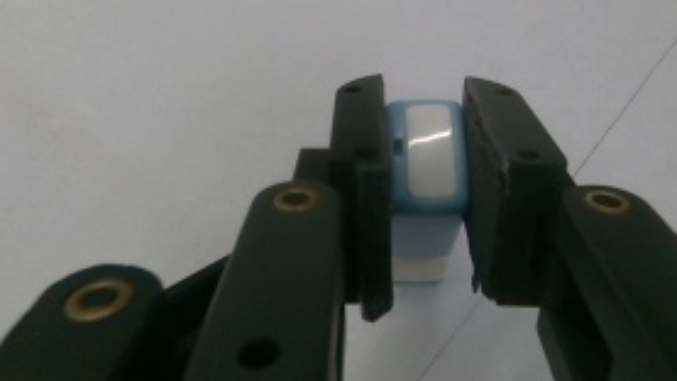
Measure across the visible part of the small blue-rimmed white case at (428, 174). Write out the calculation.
Real size ~ 3.4 cm
Edge pixels: (425, 100), (433, 256)
Size in the image = sqrt((433 - 425)**2 + (256 - 100)**2) = 156 px
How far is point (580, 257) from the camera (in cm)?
7.3
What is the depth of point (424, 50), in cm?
18.6
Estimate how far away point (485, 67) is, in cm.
18.0
